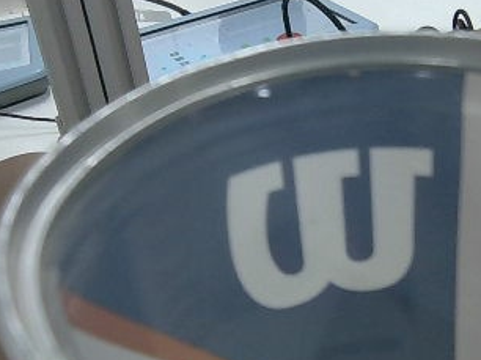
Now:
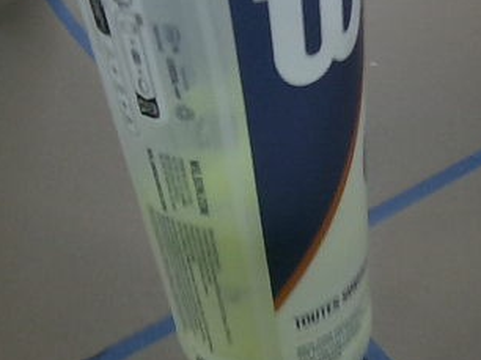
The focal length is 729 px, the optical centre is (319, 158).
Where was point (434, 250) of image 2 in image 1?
out of view
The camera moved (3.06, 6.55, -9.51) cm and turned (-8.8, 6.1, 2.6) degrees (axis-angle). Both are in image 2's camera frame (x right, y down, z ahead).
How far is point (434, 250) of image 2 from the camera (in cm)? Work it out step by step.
Same point in image 1: out of view, so can't triangulate
Depth: about 34.7 cm
